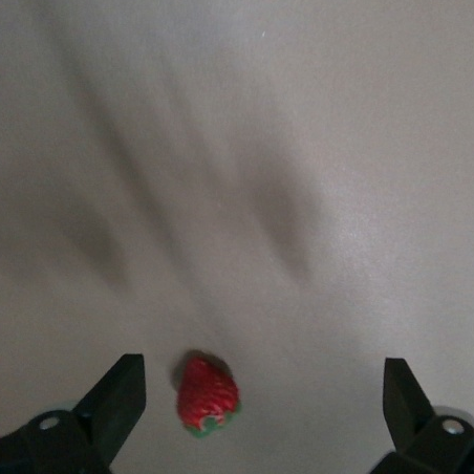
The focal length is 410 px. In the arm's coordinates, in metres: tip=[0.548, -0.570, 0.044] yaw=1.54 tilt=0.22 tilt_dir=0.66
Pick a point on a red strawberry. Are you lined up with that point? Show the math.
Red strawberry: at (209, 403)
Going straight down, the gripper lands at: (257, 321)
Error right in the picture ~ -0.026 m
Error up in the picture ~ -0.028 m
Picture right, in the arm's axes = (cos(yaw), sin(yaw)) = (cos(1.54), sin(1.54)) = (0.031, 1.000)
Picture up, in the arm's axes = (-sin(yaw), cos(yaw)) = (-1.000, 0.031)
Move = error right * picture right + error up * picture up = -0.026 * (0.031, 1.000) + (-0.028) * (-1.000, 0.031) = (0.027, -0.027) m
Goal = tip + move = (0.548, -0.570) + (0.027, -0.027) = (0.575, -0.597) m
Distance to move = sqrt(0.027**2 + (-0.027)**2) = 0.038 m
Lined up (within 0.02 m)? 0.038 >= 0.02, so no
